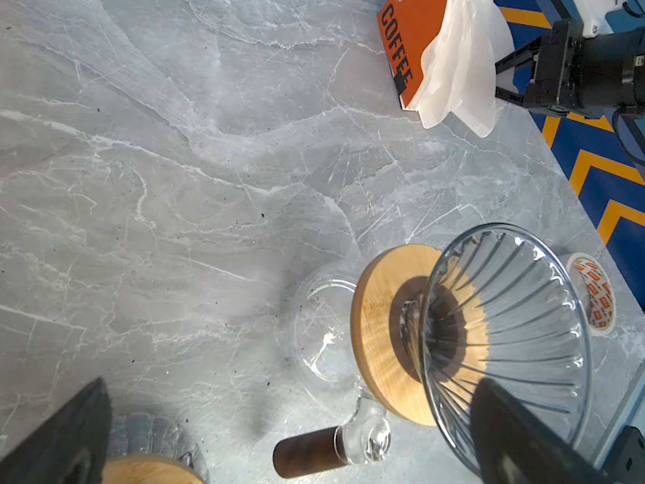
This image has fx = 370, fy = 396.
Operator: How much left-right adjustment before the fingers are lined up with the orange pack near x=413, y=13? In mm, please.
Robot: right 138 millimeters
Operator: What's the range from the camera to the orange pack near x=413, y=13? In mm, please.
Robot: 409 millimeters
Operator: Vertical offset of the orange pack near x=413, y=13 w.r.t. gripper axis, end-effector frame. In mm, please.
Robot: up 65 millimeters
